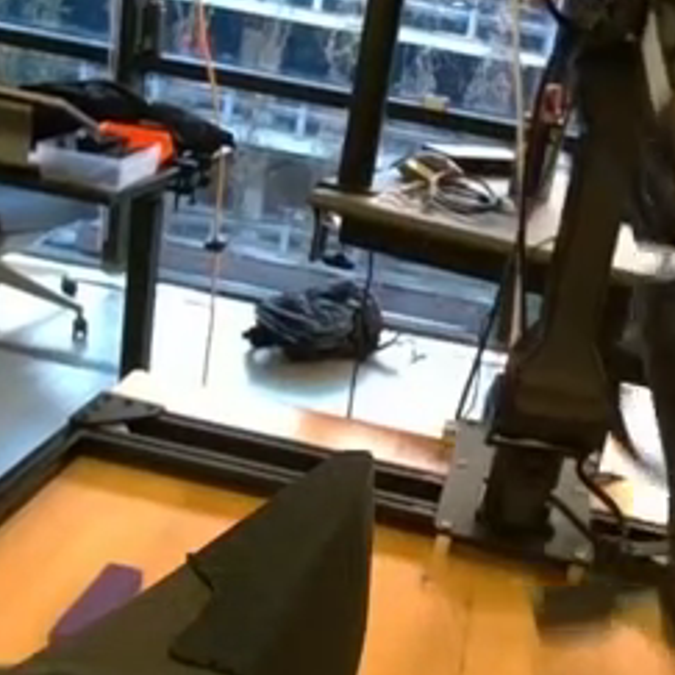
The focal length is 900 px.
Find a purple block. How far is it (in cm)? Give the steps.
Pixel: (115, 576)
Opposite edges: (51, 633), (135, 569)
Apparent size = √((135 − 51)² + (633 − 569)²) = 106 px
Physical size ≈ 6.4 cm
Depth = focal length × physical size / apparent size = 900 × 6.4 / 106 = 54.3 cm
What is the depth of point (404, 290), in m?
3.437
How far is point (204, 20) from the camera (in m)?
3.366
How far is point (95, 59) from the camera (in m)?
3.446
